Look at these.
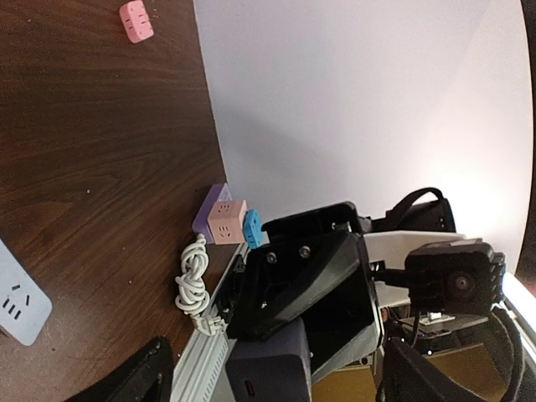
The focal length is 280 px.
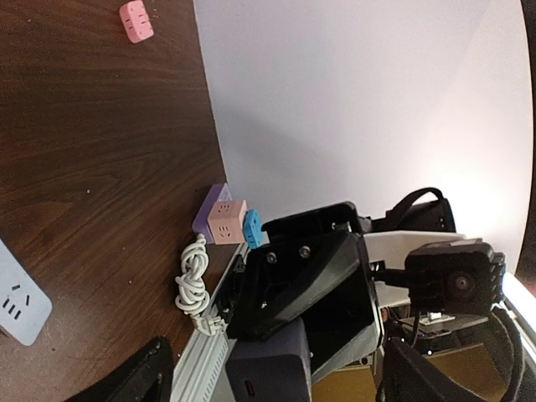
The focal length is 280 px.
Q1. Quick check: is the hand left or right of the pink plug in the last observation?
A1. right

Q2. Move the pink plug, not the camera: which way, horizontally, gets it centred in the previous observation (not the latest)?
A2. right

